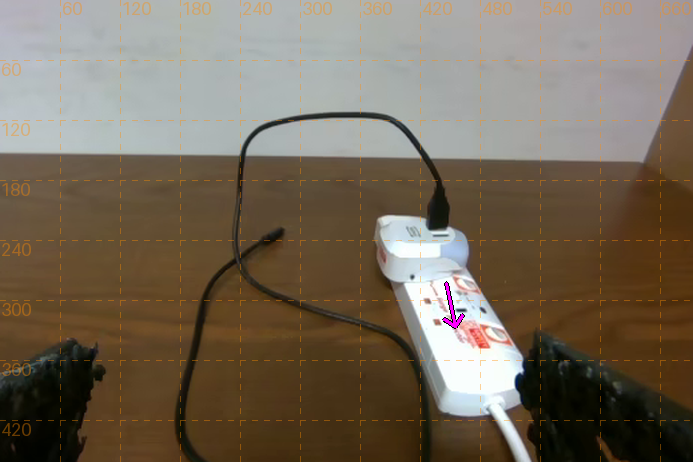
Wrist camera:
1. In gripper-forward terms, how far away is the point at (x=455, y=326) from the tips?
Approx. 17.4 centimetres
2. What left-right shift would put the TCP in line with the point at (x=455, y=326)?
Right 10.9 centimetres
